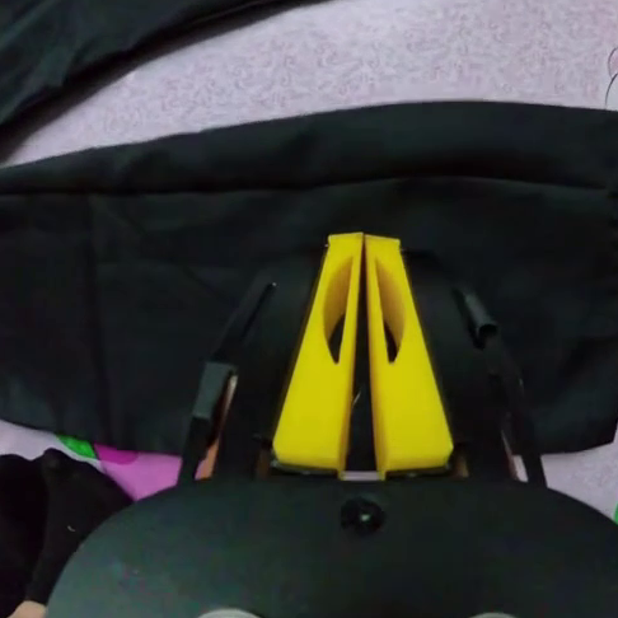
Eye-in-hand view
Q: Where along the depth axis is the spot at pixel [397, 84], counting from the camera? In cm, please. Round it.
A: 15cm from the camera.
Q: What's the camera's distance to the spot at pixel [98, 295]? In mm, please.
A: I'd estimate 222mm.
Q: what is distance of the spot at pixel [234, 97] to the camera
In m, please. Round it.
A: Close to 0.17m.
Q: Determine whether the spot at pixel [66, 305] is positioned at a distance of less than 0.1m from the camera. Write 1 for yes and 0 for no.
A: 0
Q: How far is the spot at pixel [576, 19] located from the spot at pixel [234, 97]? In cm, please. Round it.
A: My estimate is 20cm.
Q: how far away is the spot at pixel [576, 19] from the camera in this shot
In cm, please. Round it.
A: Roughly 11cm from the viewpoint.
